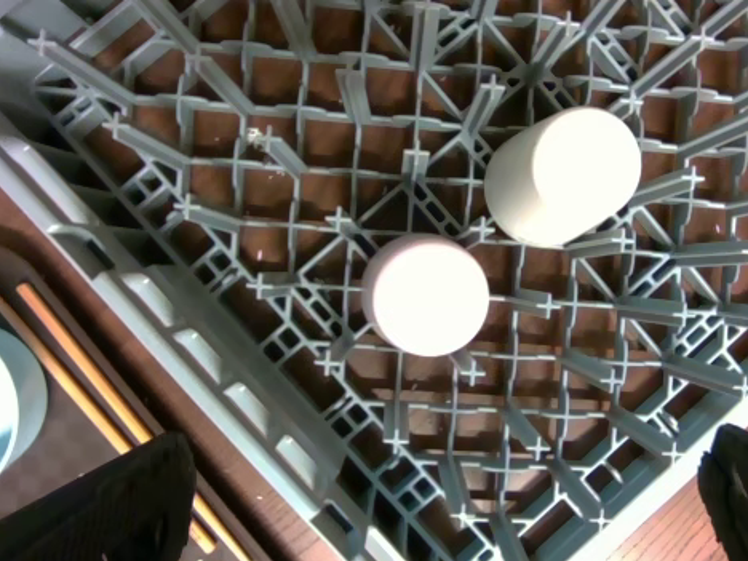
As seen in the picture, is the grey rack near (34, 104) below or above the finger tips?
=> Above
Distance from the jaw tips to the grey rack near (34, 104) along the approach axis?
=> 265 mm
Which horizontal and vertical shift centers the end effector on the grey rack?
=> 255 mm to the left; 41 mm up
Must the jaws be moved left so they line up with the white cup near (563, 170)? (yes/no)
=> No
